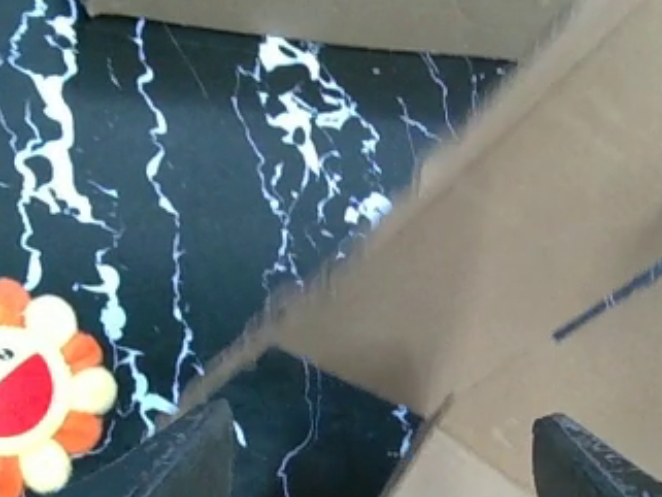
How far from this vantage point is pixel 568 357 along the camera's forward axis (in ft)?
0.794

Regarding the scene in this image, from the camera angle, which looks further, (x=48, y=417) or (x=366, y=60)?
(x=366, y=60)

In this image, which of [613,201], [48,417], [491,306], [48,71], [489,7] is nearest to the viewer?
[613,201]

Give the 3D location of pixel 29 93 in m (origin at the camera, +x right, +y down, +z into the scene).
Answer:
(-0.113, -0.058, 0.321)

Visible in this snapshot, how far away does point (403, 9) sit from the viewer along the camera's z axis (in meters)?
0.368

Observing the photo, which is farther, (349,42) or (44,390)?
(349,42)

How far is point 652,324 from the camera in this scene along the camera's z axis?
22.3 cm

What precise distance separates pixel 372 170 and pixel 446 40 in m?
0.082

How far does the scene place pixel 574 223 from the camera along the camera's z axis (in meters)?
0.203

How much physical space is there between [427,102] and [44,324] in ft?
0.683

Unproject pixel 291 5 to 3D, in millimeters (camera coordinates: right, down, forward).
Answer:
(-16, -103, 356)

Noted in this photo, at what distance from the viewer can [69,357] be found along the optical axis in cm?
26.7

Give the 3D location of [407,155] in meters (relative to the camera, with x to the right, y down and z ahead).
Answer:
(0.035, -0.042, 0.372)

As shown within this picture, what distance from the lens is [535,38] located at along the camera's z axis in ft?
1.329

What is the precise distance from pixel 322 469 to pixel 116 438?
0.075 metres

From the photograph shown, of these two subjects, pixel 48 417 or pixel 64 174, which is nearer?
pixel 48 417

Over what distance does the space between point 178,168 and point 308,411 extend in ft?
0.359

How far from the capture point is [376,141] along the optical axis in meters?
0.369

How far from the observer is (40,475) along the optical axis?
257mm

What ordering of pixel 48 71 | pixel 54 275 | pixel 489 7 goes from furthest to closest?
pixel 489 7
pixel 48 71
pixel 54 275

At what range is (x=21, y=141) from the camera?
31.2 centimetres

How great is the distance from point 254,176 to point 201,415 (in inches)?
8.30

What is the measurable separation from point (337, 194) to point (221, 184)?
0.164 ft
